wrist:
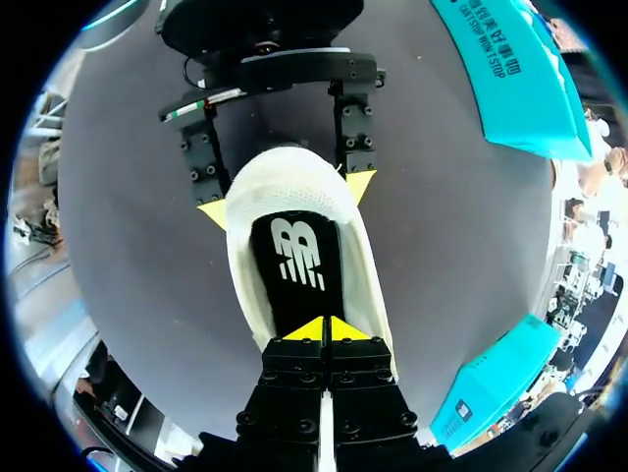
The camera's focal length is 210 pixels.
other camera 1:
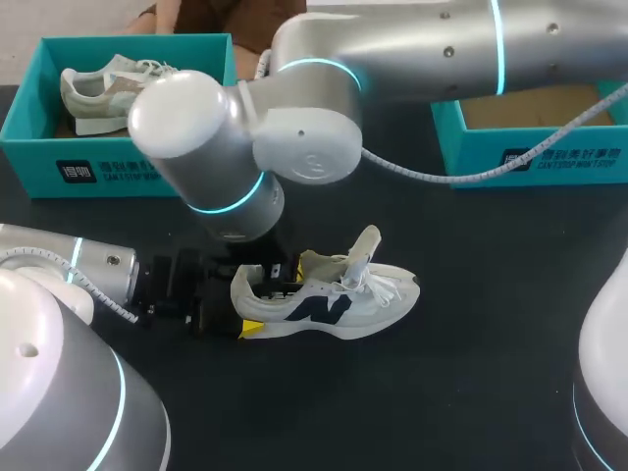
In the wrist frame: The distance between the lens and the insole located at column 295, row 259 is 14.2 cm.
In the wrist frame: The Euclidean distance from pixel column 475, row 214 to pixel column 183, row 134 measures 29.9 cm.
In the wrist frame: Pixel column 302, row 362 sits 7.3 cm from the camera.
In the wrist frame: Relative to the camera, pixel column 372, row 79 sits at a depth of 8.7 cm.
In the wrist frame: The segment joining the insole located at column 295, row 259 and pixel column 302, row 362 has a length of 7.9 cm.
